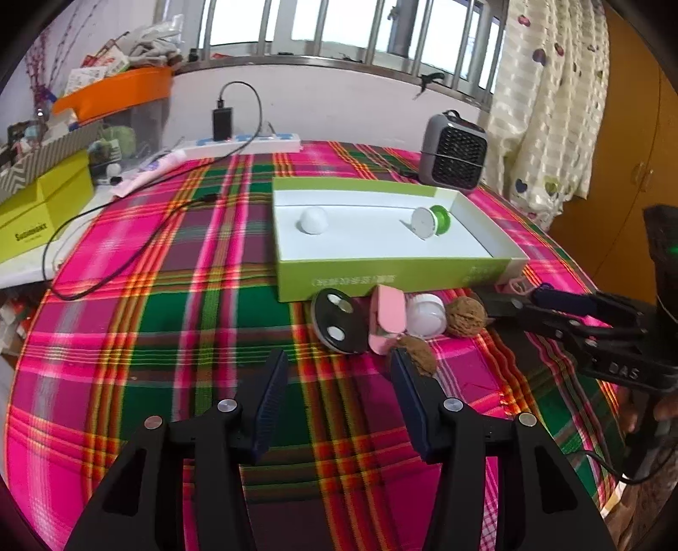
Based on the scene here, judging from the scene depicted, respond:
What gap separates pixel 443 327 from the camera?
0.165 metres

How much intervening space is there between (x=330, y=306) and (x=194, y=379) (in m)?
0.092

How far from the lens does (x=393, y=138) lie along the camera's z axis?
641 millimetres

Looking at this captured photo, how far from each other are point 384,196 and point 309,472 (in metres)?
0.284

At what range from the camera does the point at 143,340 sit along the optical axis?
136mm

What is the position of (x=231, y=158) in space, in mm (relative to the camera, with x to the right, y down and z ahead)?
(-193, -233, 398)

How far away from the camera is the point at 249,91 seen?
0.474 meters

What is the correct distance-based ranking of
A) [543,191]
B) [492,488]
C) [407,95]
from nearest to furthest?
1. [492,488]
2. [407,95]
3. [543,191]

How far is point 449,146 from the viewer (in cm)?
34.0

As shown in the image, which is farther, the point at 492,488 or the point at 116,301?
the point at 116,301

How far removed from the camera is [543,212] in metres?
0.701

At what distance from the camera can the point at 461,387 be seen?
0.146m

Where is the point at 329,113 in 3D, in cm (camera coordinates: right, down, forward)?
(-2.6, -44.8, 56.4)

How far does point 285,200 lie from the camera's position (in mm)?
267

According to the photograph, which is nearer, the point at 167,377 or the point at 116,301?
the point at 167,377

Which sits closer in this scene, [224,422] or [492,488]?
[224,422]

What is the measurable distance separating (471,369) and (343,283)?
10.6cm

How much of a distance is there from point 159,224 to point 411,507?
1.052 feet

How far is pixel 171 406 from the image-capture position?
112 millimetres

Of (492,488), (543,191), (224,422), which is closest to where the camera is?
(224,422)

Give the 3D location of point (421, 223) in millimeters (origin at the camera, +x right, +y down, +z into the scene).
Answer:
(86, -68, 258)

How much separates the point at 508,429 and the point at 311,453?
3.58 inches
